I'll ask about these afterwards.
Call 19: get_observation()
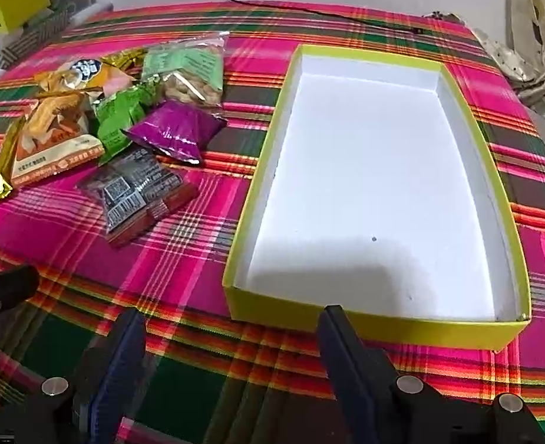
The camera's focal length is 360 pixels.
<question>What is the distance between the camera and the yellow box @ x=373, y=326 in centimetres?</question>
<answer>I'd estimate 15.6 cm.</answer>
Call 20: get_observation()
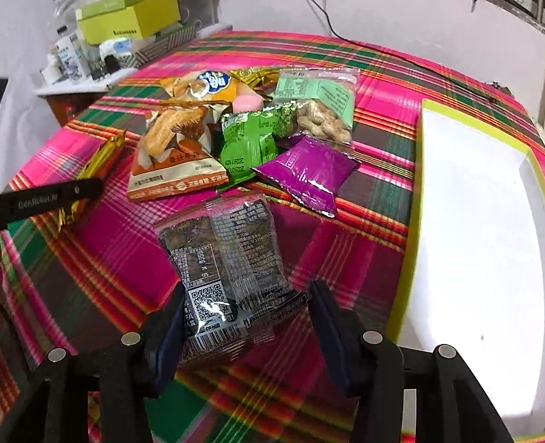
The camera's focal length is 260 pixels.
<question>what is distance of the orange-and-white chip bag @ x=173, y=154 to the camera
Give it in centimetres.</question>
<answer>Roughly 17.7 cm from the viewpoint.</answer>
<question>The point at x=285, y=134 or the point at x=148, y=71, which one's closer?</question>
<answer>Looks like the point at x=285, y=134.</answer>
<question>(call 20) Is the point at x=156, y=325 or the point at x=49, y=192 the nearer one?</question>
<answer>The point at x=156, y=325 is nearer.</answer>
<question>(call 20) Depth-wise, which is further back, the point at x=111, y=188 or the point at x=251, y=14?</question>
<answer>The point at x=251, y=14 is deeper.</answer>
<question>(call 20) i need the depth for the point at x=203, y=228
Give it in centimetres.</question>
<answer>12.7 cm or so.</answer>
